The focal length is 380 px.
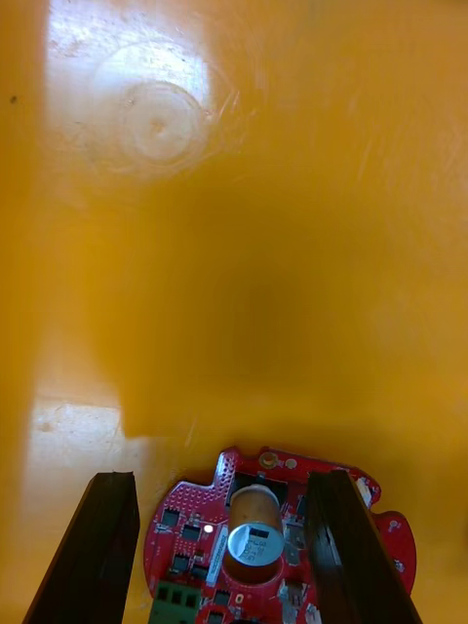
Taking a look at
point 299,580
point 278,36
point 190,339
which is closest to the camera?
point 278,36

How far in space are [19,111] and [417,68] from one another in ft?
0.316

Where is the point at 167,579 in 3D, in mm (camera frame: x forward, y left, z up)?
(132, 20, -97)

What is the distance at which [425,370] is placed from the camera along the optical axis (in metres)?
0.119

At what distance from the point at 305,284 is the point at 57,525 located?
11.3 cm

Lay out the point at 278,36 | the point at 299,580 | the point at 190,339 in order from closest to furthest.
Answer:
the point at 278,36 < the point at 190,339 < the point at 299,580

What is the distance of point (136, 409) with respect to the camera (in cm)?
11.5

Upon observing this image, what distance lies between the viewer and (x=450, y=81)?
94mm

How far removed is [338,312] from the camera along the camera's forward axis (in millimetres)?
111

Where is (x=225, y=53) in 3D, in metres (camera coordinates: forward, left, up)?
(0.088, 0.000, 0.058)

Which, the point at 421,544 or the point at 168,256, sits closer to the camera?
the point at 168,256

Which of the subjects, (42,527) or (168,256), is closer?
(168,256)

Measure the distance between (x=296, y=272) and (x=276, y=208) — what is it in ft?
0.061

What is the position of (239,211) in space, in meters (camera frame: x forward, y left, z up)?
(0.100, -0.004, 0.024)

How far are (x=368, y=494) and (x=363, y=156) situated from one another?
0.331ft

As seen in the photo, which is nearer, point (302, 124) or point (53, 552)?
point (302, 124)

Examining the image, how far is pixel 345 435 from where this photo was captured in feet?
0.406

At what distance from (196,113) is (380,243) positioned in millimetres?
59

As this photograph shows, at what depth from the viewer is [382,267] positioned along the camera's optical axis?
108mm

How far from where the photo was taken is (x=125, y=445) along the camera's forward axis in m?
0.118

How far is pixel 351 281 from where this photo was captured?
4.25 inches

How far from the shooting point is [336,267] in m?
0.106
